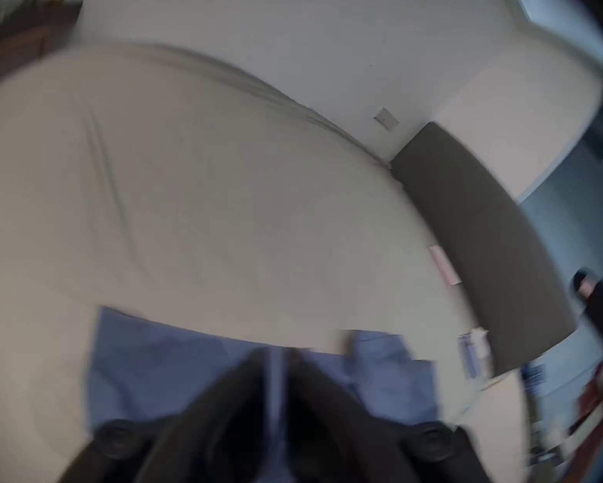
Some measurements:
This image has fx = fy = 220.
In this picture, how far from the camera is point [128, 134]?
0.273 meters.

In this picture, how far from the camera is point [247, 67]?
0.913 meters.

In this picture, how far from the camera is point [239, 193]?
0.350 meters.

In this picture, how far from the camera is point [466, 193]?
0.980 meters.

In this picture, how far from the camera is point [316, 201]?
0.486 meters.

In this picture, how far from the camera is point [183, 295]?
0.202 meters.

Find the distance between point [128, 134] and point [466, 193].
1.395 meters.

